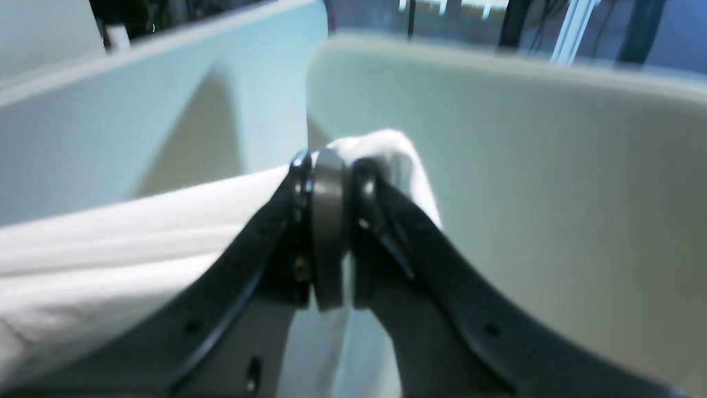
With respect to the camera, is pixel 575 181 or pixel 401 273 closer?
pixel 401 273

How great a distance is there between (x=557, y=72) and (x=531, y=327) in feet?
1.096

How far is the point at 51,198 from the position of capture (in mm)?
353

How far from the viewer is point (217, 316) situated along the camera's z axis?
0.202 feet

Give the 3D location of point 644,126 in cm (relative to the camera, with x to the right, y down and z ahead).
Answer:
(24.9, -6.2, 31.3)

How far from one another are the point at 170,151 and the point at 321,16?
0.358 meters

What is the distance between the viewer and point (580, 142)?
34.4cm

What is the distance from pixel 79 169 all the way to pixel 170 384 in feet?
1.324

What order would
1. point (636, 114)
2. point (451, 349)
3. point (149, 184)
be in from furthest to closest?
point (149, 184), point (636, 114), point (451, 349)

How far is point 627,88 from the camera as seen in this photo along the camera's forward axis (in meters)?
0.305

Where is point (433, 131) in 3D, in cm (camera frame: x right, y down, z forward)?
(8.9, -7.4, 41.4)

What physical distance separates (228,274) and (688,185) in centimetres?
40.2

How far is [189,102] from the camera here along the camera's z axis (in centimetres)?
45.2

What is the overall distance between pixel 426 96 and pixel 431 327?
1.185 feet

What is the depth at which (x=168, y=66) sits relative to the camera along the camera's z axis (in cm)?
41.0

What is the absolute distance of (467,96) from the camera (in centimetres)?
37.4

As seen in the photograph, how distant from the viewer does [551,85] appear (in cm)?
33.1

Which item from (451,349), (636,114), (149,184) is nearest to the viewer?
(451,349)

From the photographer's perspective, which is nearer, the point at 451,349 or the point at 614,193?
the point at 451,349

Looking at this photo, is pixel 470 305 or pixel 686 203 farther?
pixel 686 203

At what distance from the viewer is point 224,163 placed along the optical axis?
53.7 cm

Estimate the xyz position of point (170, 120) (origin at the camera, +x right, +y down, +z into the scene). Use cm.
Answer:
(-21.0, -9.1, 43.7)

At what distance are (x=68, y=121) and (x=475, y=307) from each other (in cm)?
40.8
